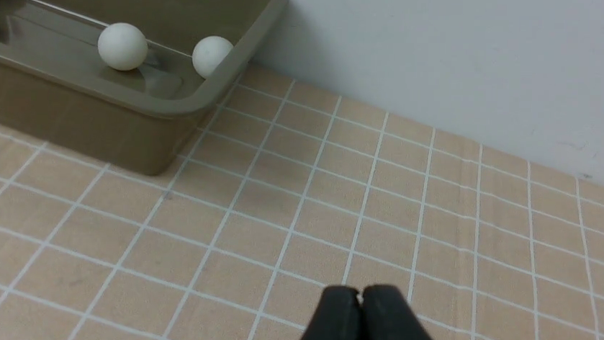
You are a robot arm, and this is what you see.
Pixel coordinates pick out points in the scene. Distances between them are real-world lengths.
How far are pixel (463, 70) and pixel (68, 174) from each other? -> 34.8 centimeters
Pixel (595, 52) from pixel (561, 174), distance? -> 13.0 centimeters
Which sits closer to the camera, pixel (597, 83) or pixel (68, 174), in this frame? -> pixel (68, 174)
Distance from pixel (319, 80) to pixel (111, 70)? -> 19.4 centimeters
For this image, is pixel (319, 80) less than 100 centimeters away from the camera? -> yes
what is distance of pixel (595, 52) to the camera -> 54.9 centimeters
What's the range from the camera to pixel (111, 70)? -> 58.1 centimeters
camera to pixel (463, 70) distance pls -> 59.3 centimeters
